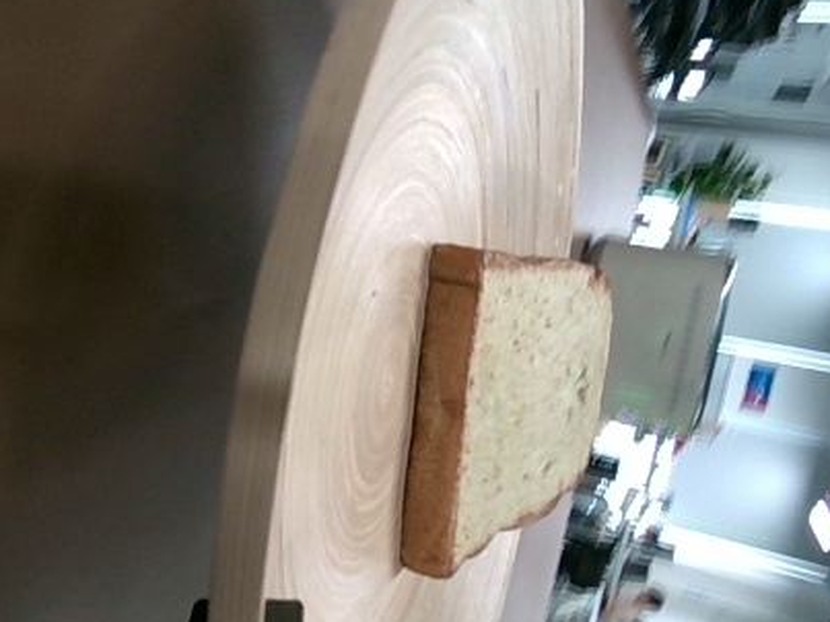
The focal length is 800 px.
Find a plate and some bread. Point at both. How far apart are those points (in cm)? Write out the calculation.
Plate: at (355, 357), depth ≈ 22.0 cm
Bread: at (511, 398), depth ≈ 29.6 cm
Gap across the image ≈ 6.6 cm
Depth gap = 29.6 − 22.0 = 7.6 cm
Distance = √(gap across the image² + depth gap²) = √(6.6² + 7.6²) = 10.1 cm
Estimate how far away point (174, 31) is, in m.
0.213
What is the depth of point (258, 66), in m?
0.255
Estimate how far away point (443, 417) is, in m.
0.273
